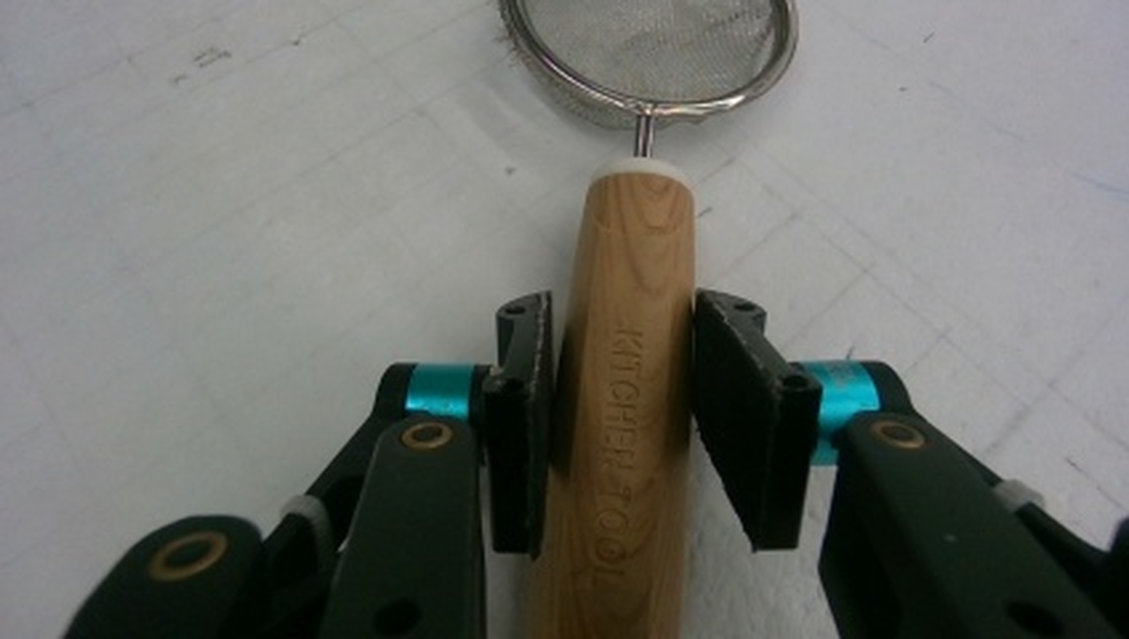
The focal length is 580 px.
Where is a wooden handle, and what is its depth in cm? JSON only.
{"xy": [608, 565], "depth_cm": 7.3}
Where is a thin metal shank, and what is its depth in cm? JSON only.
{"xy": [672, 110], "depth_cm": 12.4}
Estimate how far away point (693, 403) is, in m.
0.09
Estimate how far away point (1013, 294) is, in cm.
12.2
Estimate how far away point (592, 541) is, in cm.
7.4
